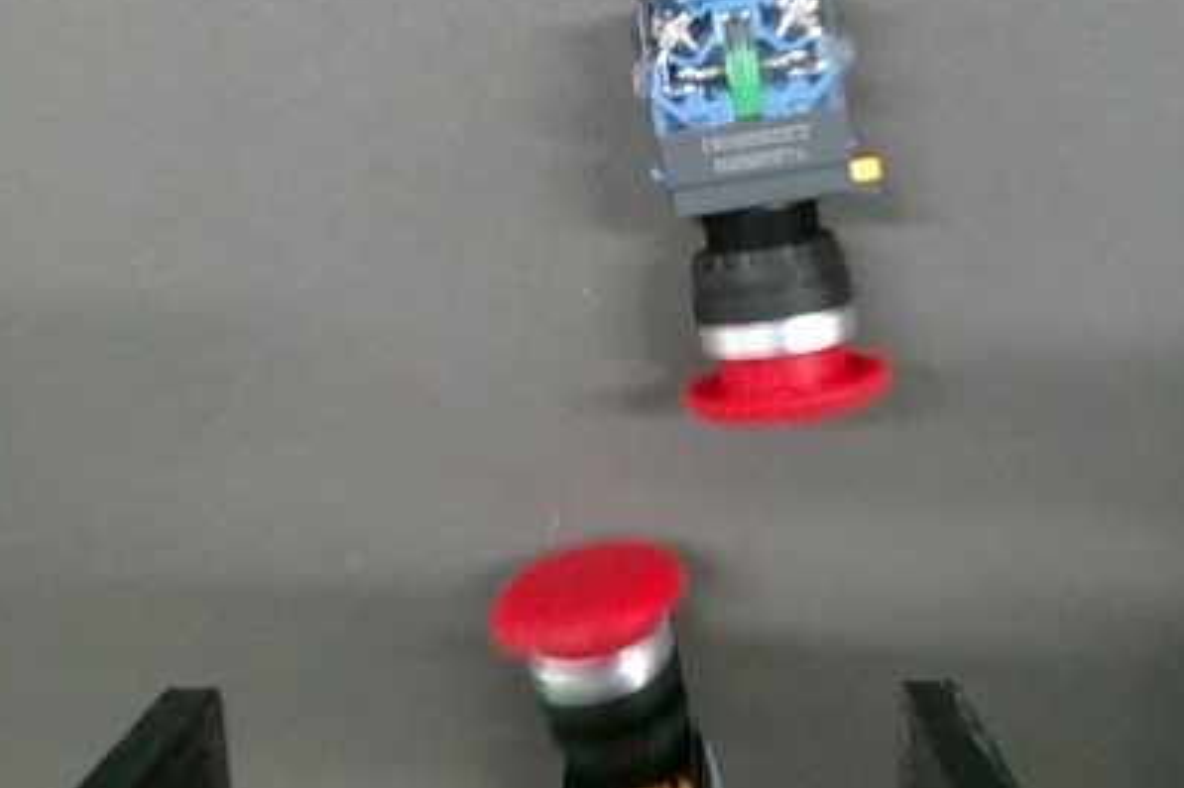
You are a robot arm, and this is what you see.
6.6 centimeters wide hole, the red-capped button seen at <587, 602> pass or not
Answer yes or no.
yes

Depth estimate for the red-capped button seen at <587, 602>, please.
about 222 millimeters

